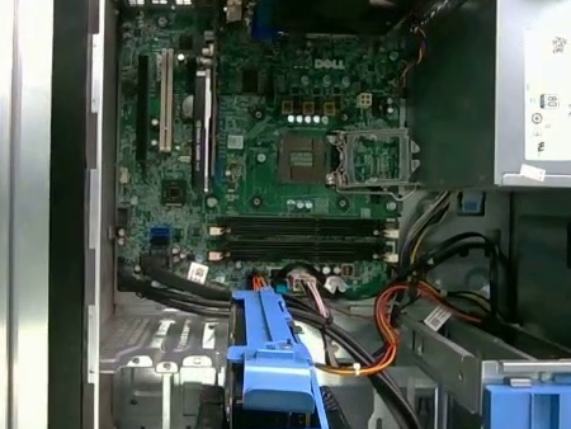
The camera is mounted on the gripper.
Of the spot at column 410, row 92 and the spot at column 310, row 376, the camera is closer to the spot at column 310, row 376.
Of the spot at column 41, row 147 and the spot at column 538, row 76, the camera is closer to the spot at column 538, row 76.
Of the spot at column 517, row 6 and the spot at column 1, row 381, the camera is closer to the spot at column 517, row 6.
